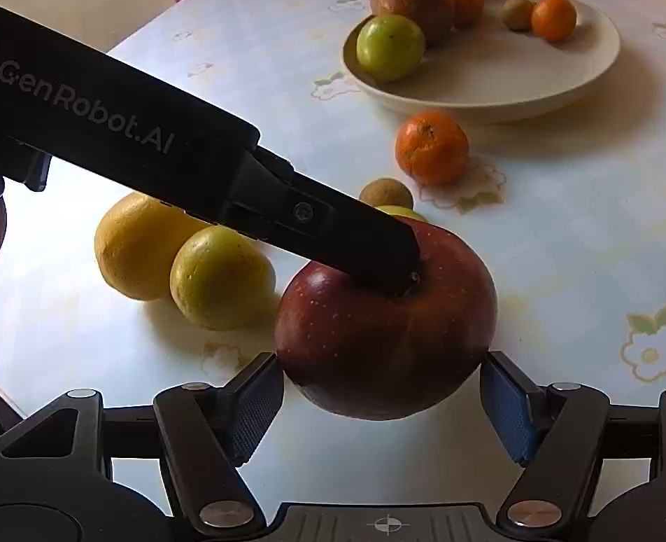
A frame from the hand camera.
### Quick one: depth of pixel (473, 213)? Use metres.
It's 0.253 metres away.

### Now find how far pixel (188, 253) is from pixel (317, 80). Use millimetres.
Around 214 millimetres.

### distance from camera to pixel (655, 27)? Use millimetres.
It's about 336 millimetres away.

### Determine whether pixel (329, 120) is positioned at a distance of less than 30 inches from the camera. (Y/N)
Y

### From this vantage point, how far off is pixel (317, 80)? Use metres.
Close to 0.378 metres.

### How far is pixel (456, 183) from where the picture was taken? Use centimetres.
Approximately 27.0 centimetres.

